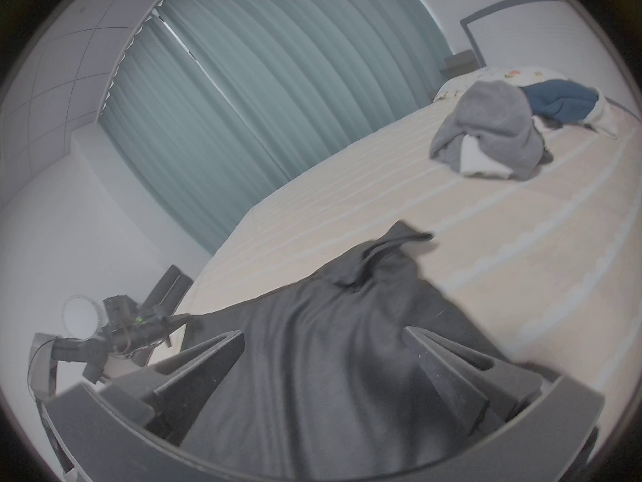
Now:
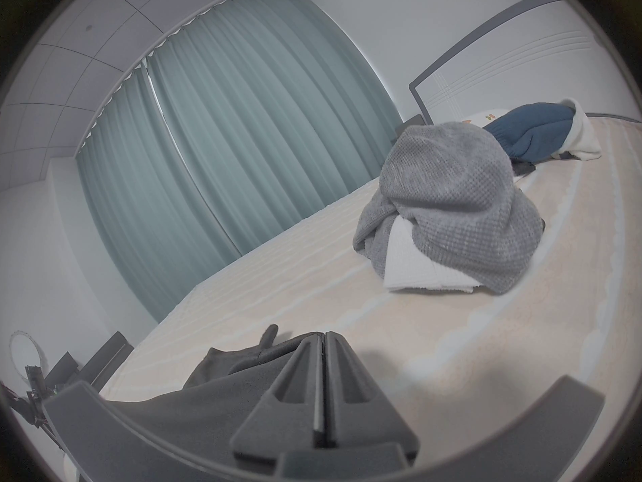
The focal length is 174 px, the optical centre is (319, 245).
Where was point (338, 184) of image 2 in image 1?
[386, 109]
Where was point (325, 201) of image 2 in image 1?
[371, 124]
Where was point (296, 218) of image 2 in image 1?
[344, 140]
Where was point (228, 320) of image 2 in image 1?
[326, 211]
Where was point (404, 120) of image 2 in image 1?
[454, 52]
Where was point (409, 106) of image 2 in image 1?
[459, 40]
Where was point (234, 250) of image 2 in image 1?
[281, 175]
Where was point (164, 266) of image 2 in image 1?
[212, 198]
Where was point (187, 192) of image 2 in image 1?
[230, 124]
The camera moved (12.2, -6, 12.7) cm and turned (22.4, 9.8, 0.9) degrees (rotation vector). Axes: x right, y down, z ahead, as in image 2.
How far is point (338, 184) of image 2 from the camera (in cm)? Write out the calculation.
Same point in image 1: (386, 109)
Lens distortion: too large to triangulate
Estimated depth: about 125.9 cm
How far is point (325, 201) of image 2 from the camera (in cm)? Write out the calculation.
Same point in image 1: (371, 124)
Lens distortion: too large to triangulate
Estimated depth: about 128.7 cm
